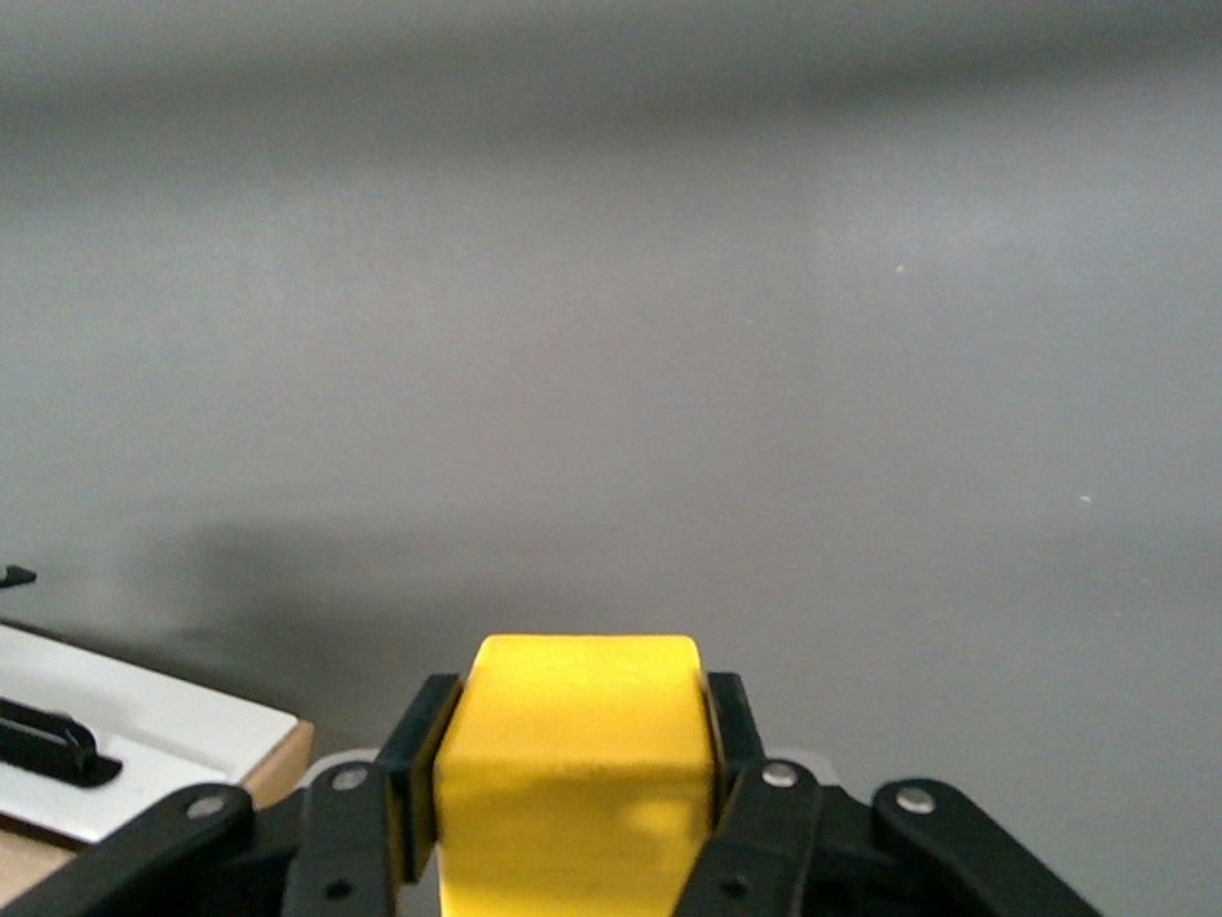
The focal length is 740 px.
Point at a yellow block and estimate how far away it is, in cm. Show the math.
Position in the image: (575, 759)
Edges: (434, 776), (713, 776)
Size in the image = 713 − 434 = 279 px
Actual size ≈ 4.6 cm
Distance from the camera = focal length × actual size / size in the image = 740 × 4.6 / 279 = 12.2 cm
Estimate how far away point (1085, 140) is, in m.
0.527
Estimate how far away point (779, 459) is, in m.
0.595
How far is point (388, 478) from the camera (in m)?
0.628
